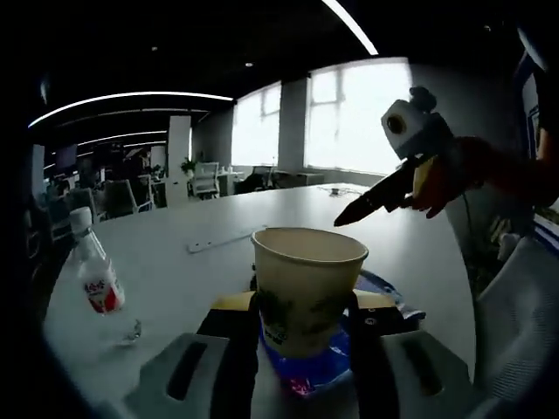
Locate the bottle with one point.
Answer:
[97, 278]

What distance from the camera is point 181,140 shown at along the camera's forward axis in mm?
4274

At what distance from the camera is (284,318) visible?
0.093 metres

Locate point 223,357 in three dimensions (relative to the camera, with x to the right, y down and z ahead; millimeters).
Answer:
(-26, 50, 47)

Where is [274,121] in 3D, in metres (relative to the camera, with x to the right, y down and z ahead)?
(-0.453, -1.835, 3.293)

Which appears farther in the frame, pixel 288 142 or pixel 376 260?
pixel 288 142

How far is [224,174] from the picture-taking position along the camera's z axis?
10.396ft

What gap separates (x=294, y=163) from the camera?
120.71 inches

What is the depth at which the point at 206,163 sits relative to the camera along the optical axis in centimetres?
284.6

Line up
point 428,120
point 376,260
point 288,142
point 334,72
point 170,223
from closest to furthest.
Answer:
point 428,120
point 376,260
point 170,223
point 334,72
point 288,142

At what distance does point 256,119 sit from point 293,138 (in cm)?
126.7

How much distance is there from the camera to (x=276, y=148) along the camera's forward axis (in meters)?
3.376

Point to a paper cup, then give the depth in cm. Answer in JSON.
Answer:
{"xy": [309, 284], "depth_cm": 8.4}

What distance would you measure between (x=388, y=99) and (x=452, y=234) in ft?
6.966

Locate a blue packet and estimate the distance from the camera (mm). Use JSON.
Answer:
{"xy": [316, 367], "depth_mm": 137}

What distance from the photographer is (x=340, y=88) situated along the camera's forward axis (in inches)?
89.33

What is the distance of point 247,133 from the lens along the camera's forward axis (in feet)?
12.482

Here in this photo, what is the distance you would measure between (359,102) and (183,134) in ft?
15.676

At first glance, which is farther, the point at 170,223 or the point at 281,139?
the point at 281,139

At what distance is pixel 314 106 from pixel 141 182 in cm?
283.4
